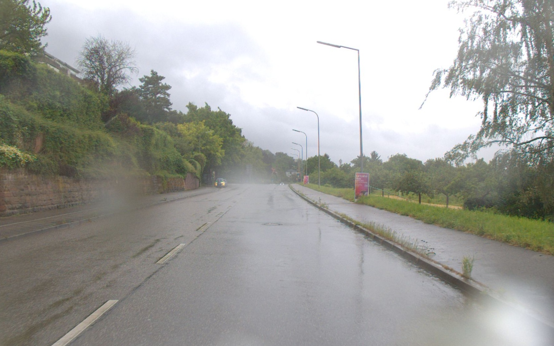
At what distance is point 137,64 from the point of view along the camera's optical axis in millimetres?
38553

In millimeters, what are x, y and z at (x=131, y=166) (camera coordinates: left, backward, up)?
(10606, -39125, 422)

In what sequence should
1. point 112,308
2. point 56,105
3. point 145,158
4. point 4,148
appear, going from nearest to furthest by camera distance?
point 112,308
point 4,148
point 56,105
point 145,158

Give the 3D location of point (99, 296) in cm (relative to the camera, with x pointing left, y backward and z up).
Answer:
(235, -708, -156)

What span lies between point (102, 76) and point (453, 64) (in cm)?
2449

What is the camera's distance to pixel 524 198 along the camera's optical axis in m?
20.9

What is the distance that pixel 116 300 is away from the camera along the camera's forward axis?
6.78 m

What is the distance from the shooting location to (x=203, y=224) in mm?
17923

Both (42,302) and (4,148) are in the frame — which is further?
(4,148)

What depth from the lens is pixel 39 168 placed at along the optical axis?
2185cm

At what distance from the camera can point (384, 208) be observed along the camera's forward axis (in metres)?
23.8

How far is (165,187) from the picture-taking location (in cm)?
4768

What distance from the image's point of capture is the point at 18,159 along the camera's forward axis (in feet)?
66.3

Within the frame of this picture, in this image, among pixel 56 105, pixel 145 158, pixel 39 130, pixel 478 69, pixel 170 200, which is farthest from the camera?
pixel 145 158

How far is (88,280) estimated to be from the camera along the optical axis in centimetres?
813

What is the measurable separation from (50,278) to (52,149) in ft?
62.3

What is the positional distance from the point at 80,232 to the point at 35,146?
34.0ft

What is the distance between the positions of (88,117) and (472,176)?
24087mm

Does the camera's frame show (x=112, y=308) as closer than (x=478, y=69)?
Yes

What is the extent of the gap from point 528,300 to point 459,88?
18.2 meters

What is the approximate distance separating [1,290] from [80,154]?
908 inches

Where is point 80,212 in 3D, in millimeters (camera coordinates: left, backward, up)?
(8187, -22427, -1550)

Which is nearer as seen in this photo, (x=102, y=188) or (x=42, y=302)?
(x=42, y=302)
